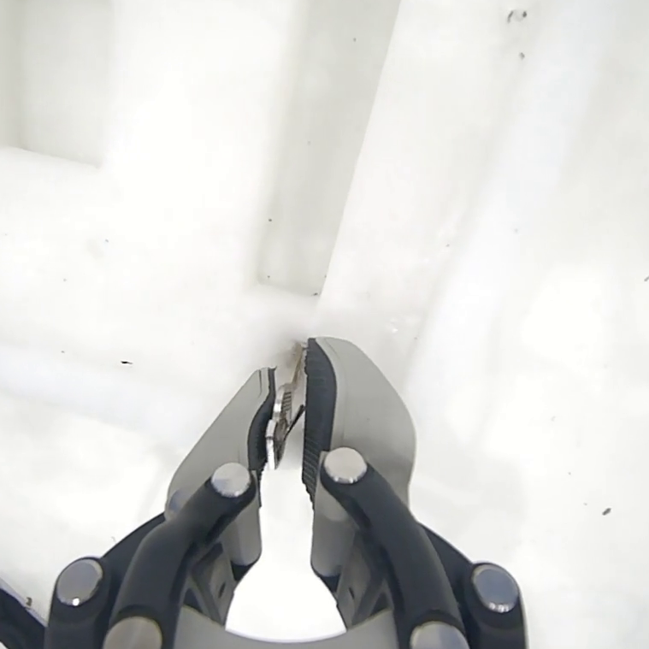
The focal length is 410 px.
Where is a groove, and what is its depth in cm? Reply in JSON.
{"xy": [292, 215], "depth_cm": 12.6}
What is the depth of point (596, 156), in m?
0.13
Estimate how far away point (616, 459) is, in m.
0.16
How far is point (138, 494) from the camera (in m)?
0.20
